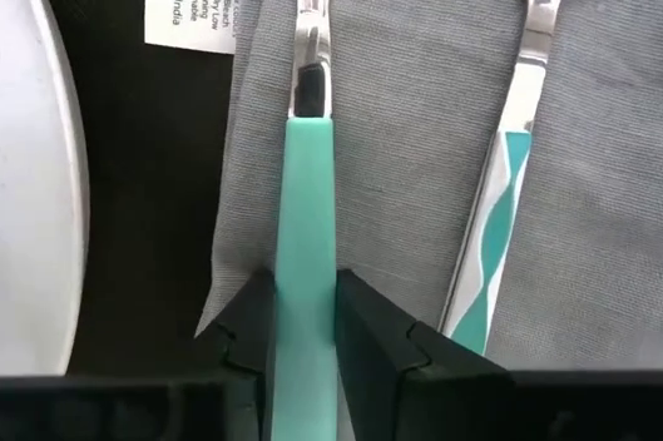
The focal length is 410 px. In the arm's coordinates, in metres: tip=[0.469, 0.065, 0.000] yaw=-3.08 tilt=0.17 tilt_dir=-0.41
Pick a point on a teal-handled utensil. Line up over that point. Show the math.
Teal-handled utensil: pixel (303, 252)
Where the gripper would land: (313, 293)
Gap right in the picture ≈ -0.001 m
Gap up in the picture ≈ 0.016 m
Picture right, in the arm's axes = (cos(yaw), sin(yaw)) = (cos(-3.08), sin(-3.08)) = (-0.998, -0.062)
Picture up, in the arm's axes = (-sin(yaw), cos(yaw)) = (0.062, -0.998)
Move = gap right × picture right + gap up × picture up = -0.001 × (-0.998, -0.062) + 0.016 × (0.062, -0.998) = (0.002, -0.016) m
Target = tip + move = (0.469, 0.065) + (0.002, -0.016) = (0.471, 0.049) m
Length of the move = √(0.002² + (-0.016)²) = 0.016 m
Lined up to begin with (within 0.02 m)? 0.016 < 0.02, so yes
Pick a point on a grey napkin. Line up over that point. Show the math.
Grey napkin: pixel (602, 188)
Where the gripper would land: (313, 293)
Gap right in the picture ≈ 0.070 m
Gap up in the picture ≈ 0.030 m
Picture right, in the arm's axes = (cos(yaw), sin(yaw)) = (cos(-3.08), sin(-3.08)) = (-0.998, -0.062)
Picture up, in the arm's axes = (-sin(yaw), cos(yaw)) = (0.062, -0.998)
Move = gap right × picture right + gap up × picture up = 0.070 × (-0.998, -0.062) + 0.030 × (0.062, -0.998) = (-0.068, -0.034) m
Target = tip + move = (0.469, 0.065) + (-0.068, -0.034) = (0.401, 0.031) m
Length of the move = √((-0.068)² + (-0.034)²) = 0.076 m
Lined up to begin with (within 0.02 m)? 0.076 ≥ 0.02, so no
